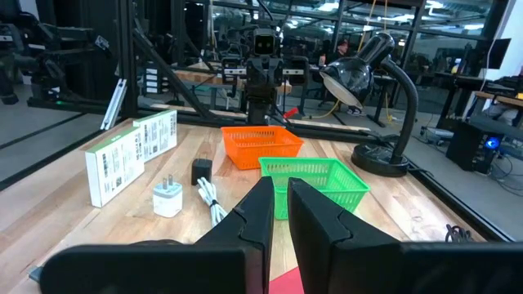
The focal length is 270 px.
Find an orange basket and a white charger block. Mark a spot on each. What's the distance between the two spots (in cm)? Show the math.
Orange basket: pixel (260, 138), depth ≈ 63.8 cm
White charger block: pixel (167, 201), depth ≈ 36.3 cm
Gap in the image plane ≈ 15.7 cm
Depth gap = 63.8 - 36.3 = 27.5 cm
Distance = sqrt(gap in the image plane^2 + depth gap^2) = sqrt(15.7^2 + 27.5^2) = 31.7 cm
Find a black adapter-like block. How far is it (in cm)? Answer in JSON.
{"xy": [202, 164], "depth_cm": 45.5}
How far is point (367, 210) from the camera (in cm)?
44.9
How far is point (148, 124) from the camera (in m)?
0.50
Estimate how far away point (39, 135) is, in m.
2.42
